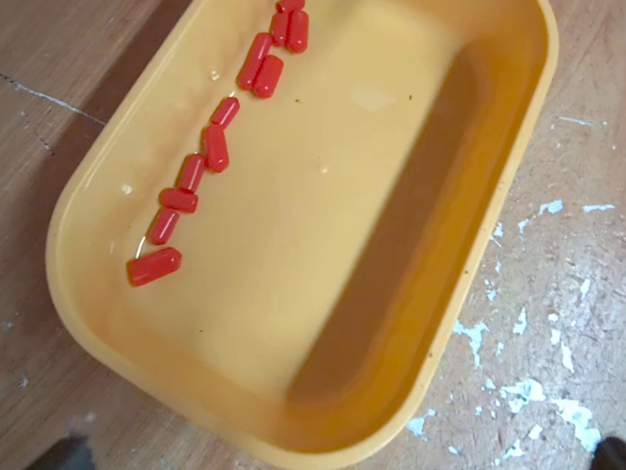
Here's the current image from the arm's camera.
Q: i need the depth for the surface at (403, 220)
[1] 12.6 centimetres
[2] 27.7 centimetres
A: [2] 27.7 centimetres
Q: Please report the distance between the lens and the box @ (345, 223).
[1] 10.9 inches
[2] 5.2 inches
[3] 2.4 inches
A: [1] 10.9 inches
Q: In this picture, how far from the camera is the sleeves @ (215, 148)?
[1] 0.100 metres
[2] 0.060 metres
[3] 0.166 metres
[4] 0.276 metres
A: [4] 0.276 metres
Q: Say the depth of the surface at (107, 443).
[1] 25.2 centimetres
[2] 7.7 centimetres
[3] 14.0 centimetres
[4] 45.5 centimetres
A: [1] 25.2 centimetres
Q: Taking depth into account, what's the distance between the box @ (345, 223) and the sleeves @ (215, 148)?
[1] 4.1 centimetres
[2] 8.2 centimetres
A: [2] 8.2 centimetres
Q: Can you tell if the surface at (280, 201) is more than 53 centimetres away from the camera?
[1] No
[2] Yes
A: [1] No
